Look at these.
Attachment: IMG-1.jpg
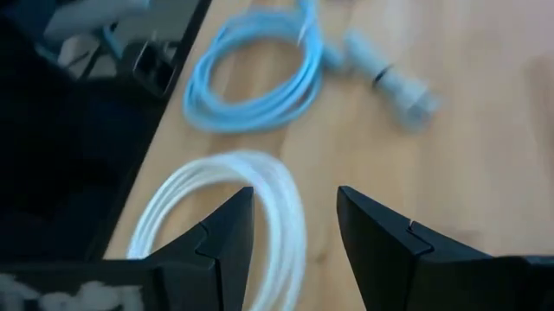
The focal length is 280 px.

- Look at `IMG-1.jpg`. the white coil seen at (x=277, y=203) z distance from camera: 202 mm
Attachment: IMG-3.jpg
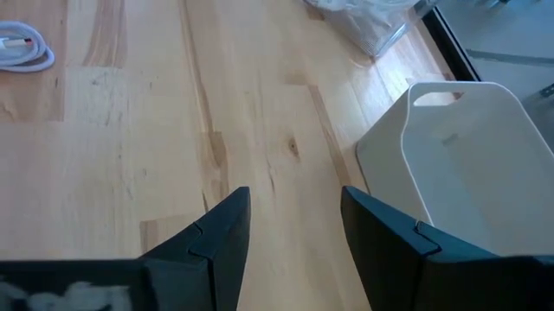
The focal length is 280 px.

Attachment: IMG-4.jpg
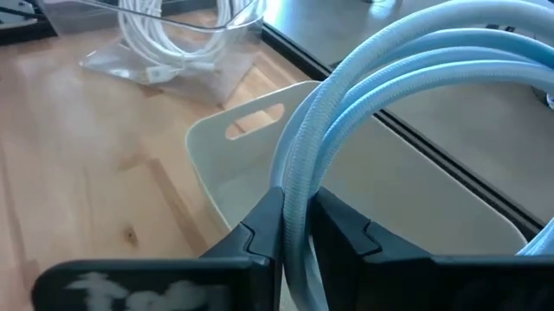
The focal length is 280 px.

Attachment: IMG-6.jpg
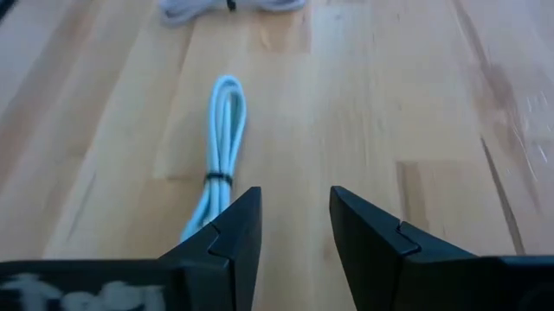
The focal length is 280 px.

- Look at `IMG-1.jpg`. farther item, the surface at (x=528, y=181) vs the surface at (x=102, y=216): the surface at (x=102, y=216)
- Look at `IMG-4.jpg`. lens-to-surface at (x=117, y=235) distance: 224 mm
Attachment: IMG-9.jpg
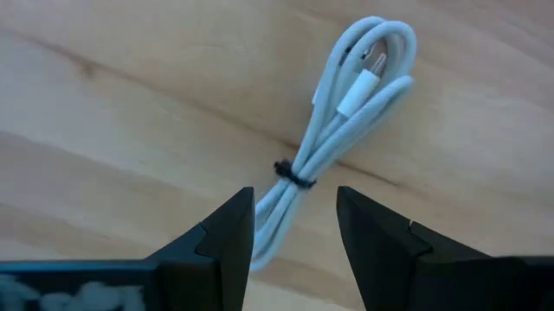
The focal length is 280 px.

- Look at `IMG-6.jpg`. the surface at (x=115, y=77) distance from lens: 197 mm
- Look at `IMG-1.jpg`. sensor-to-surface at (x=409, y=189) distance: 192 mm
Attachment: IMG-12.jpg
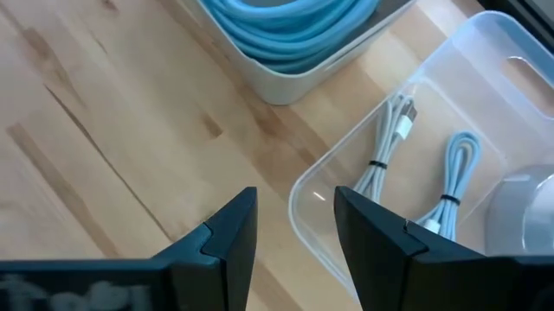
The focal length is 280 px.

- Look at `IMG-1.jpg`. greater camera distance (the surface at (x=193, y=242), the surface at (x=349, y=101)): the surface at (x=349, y=101)
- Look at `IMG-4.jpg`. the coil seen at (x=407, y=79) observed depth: 93 mm
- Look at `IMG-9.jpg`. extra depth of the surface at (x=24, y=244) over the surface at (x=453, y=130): 46 mm
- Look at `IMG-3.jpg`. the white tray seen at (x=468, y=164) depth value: 294 mm
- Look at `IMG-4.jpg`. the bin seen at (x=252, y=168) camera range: 270 mm
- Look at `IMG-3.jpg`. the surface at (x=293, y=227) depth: 221 mm
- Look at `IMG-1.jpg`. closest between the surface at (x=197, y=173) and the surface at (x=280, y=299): the surface at (x=280, y=299)
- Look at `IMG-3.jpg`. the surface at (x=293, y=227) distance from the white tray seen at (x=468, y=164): 209 mm
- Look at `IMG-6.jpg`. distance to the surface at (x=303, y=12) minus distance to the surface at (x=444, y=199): 75 mm
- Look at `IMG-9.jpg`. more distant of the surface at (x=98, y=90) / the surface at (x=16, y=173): the surface at (x=16, y=173)
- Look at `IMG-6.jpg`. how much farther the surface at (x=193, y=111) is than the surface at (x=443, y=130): 27 mm
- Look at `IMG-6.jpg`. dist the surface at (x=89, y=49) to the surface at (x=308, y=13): 170 mm
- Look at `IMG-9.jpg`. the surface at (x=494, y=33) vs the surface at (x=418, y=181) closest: the surface at (x=494, y=33)
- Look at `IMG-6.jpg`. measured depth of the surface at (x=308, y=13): 204 mm
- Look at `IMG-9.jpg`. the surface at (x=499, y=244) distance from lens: 136 mm
